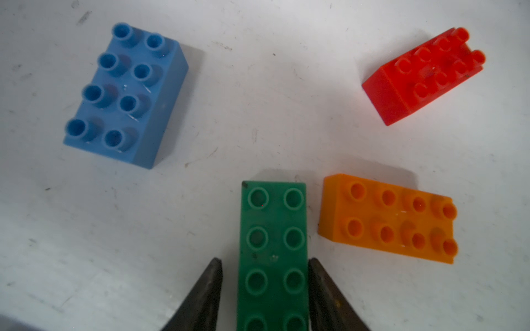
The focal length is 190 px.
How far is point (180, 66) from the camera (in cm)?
10.2
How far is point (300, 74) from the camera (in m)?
0.118
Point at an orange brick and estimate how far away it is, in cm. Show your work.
Location: (376, 215)
Edge pixels: (384, 250), (396, 185)
Size in the image = sqrt((396 - 384)**2 + (250 - 185)**2) = 66 px
Real size ~ 2.9 cm
Distance from the camera = focal length * real size / size in the image = 190 * 2.9 / 66 = 8.3 cm
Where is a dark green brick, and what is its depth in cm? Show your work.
Location: (273, 308)
Edge pixels: (240, 256), (307, 256)
Size in the image = 307 - 240 = 67 px
Real size ~ 2.8 cm
Distance from the camera = focal length * real size / size in the image = 190 * 2.8 / 67 = 7.9 cm
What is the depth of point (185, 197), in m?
0.099
